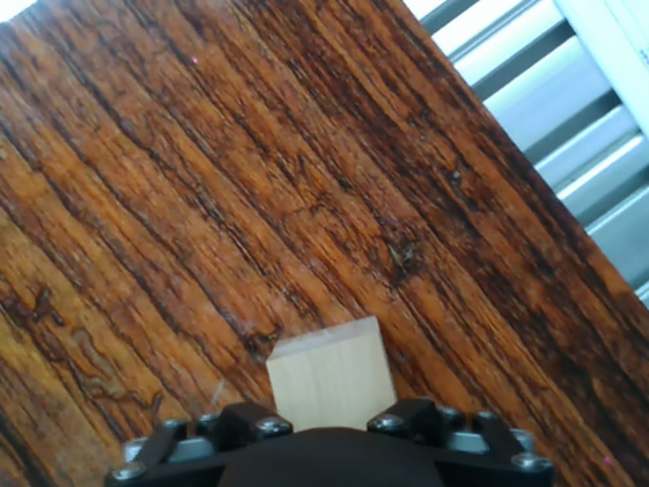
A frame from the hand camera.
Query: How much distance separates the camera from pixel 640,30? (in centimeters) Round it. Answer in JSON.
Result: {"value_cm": 29}
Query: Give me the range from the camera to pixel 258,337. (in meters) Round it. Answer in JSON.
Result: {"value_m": 0.29}
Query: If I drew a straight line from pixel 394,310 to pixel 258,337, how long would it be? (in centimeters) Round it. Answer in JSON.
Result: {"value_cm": 7}
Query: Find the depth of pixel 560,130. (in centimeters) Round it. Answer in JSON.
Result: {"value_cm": 29}
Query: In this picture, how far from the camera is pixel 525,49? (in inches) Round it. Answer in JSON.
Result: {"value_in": 11}
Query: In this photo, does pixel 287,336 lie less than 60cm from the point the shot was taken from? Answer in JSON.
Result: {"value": true}
